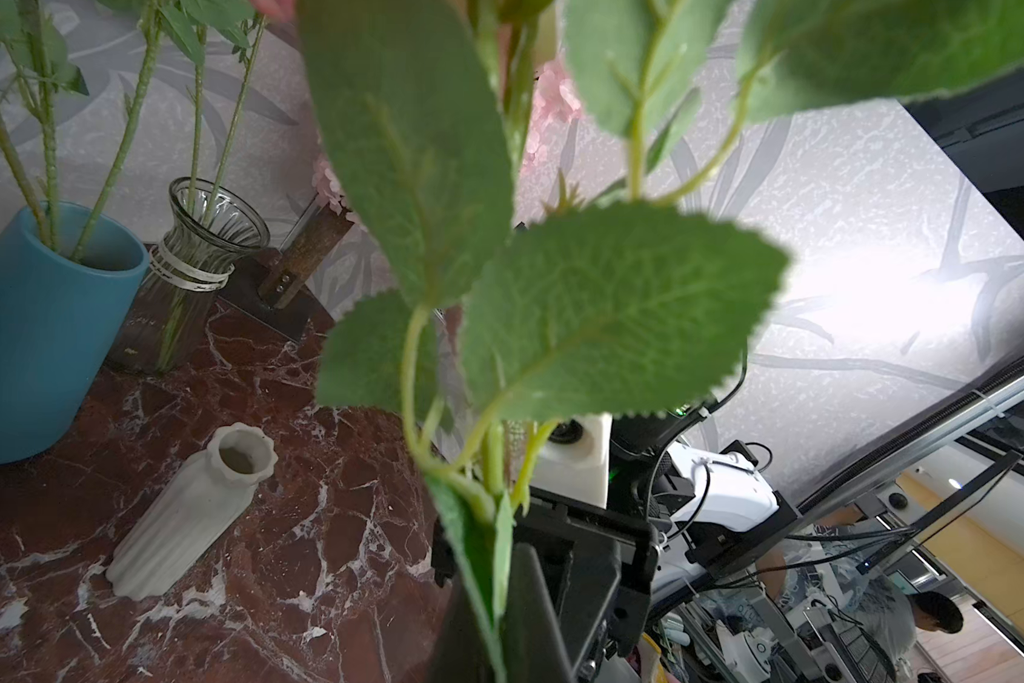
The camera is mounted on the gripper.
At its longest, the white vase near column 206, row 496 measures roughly 0.186 m.
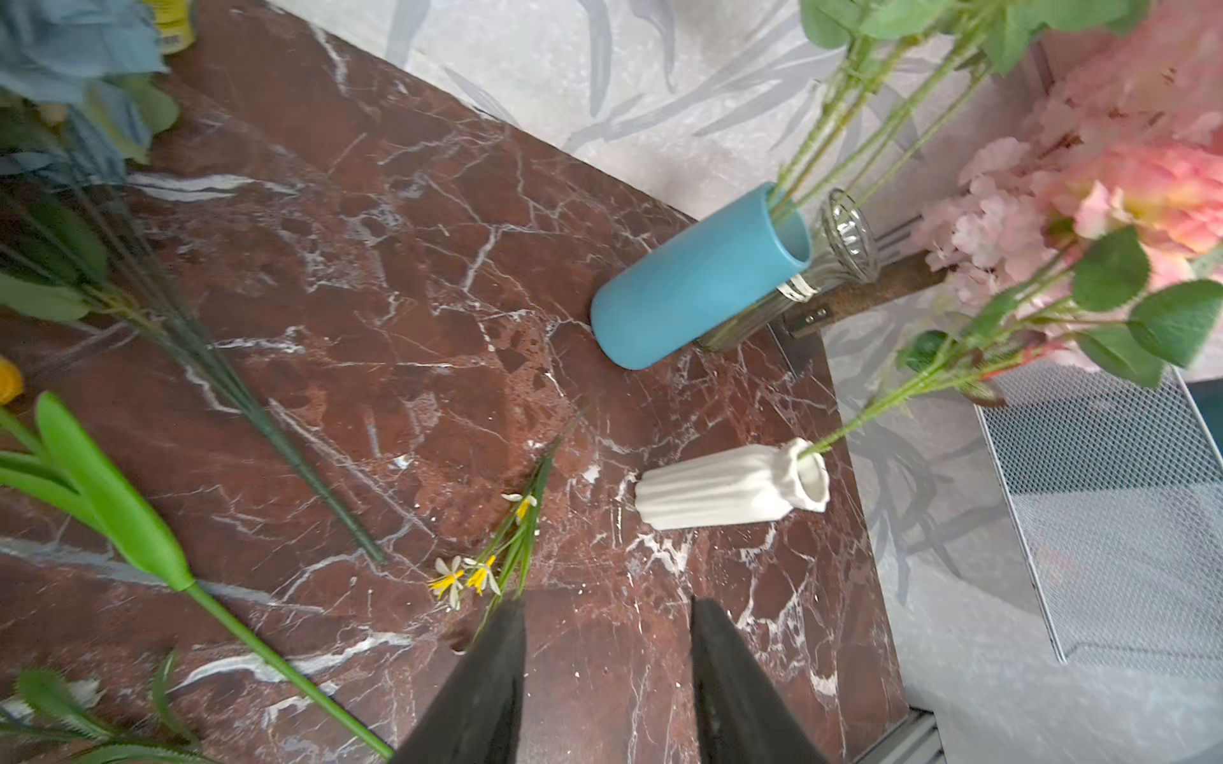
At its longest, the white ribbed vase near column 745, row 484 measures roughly 0.178 m.
